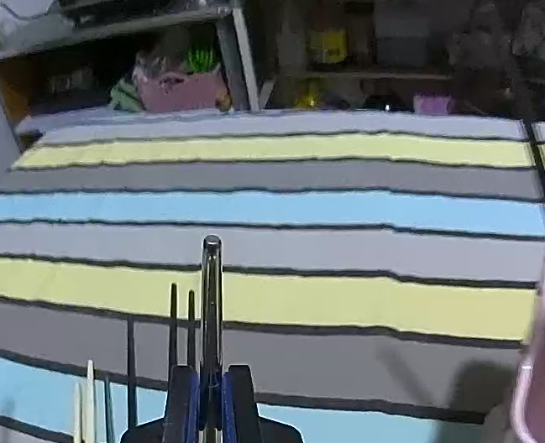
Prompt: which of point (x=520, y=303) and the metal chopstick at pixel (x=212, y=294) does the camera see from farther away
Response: point (x=520, y=303)

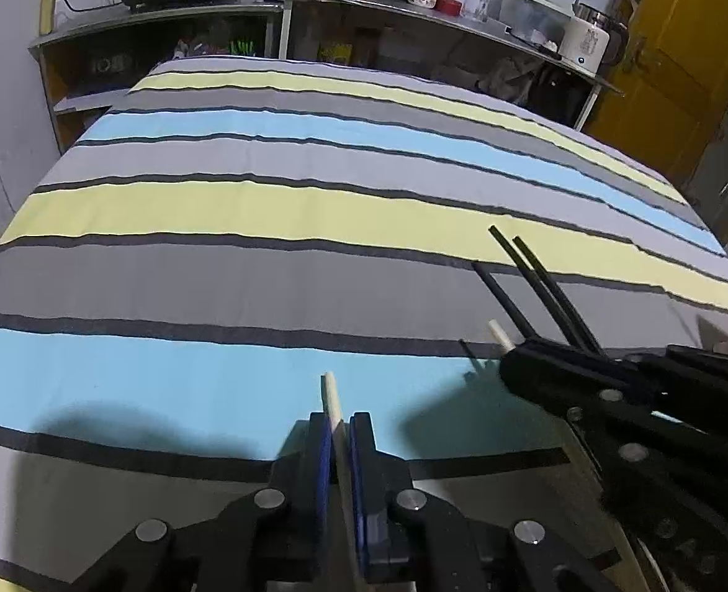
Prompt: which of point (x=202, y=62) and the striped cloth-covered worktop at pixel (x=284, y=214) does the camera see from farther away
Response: point (x=202, y=62)

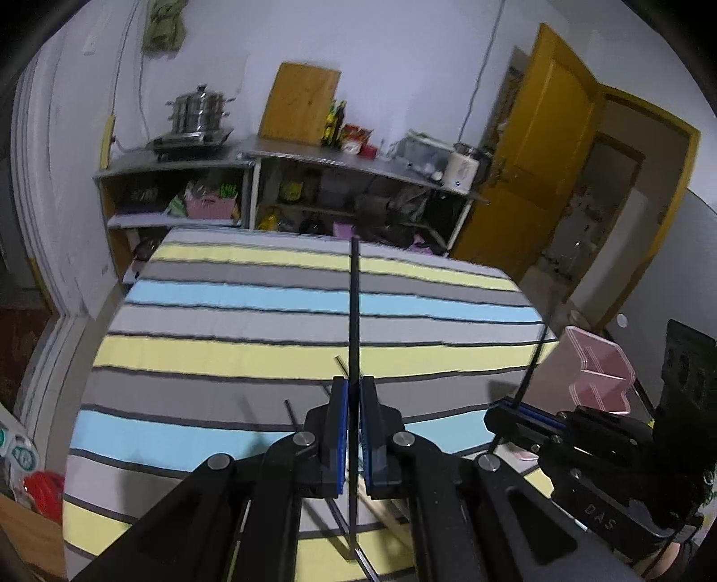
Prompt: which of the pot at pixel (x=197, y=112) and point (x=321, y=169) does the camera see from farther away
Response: point (x=321, y=169)

